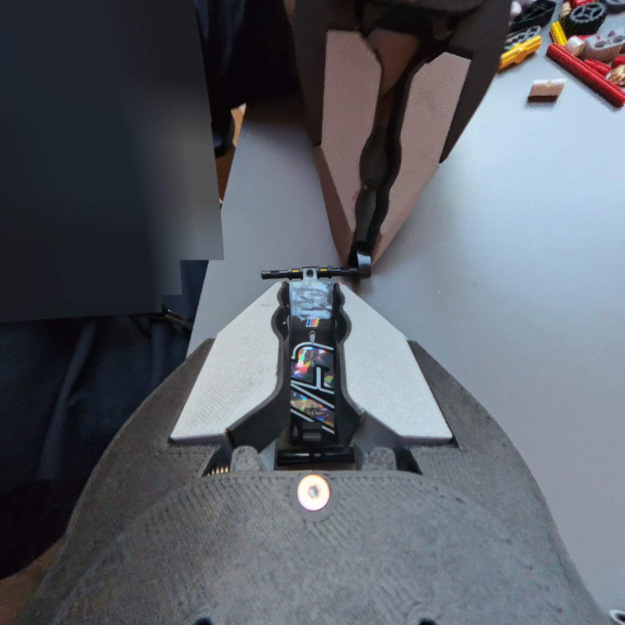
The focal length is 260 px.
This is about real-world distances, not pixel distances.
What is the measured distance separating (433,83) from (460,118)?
0.066 ft

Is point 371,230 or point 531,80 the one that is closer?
point 371,230

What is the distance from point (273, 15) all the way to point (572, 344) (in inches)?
11.21

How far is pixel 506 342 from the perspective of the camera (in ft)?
0.423

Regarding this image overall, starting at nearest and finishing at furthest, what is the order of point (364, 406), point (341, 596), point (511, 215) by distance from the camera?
point (341, 596) < point (364, 406) < point (511, 215)

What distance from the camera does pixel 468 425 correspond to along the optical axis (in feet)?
0.218

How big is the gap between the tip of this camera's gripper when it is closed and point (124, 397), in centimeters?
16.6

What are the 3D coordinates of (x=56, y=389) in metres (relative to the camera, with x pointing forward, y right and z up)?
(0.167, -0.162, -0.049)

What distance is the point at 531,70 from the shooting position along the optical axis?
0.562 feet

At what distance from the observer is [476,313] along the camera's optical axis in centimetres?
13.7

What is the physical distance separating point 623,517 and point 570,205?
0.142m

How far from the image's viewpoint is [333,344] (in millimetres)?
133

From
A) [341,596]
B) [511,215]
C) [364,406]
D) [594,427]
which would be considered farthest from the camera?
[511,215]

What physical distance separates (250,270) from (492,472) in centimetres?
17.3

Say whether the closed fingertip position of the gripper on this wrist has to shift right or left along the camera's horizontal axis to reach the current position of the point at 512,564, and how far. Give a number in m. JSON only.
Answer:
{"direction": "right", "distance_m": 0.032}

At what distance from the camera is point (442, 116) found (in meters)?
0.123

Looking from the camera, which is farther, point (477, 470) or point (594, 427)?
point (594, 427)

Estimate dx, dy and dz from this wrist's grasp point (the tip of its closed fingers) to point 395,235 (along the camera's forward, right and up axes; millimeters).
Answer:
(13, 53, 35)

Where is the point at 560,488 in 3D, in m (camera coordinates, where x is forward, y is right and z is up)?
(0.107, 0.101, -0.072)

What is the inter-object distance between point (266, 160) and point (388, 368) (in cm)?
21.5

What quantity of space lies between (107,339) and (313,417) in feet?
0.553

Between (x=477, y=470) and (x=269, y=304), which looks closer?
(x=477, y=470)

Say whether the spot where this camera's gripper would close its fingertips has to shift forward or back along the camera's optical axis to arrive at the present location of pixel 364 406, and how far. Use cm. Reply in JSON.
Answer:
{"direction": "back", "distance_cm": 8.2}

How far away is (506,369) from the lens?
12.5cm

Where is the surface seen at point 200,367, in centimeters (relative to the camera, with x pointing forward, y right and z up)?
(8.2, -3.5, -1.7)

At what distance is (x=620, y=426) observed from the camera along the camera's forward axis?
0.352 ft

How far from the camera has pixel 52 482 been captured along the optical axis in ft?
0.549
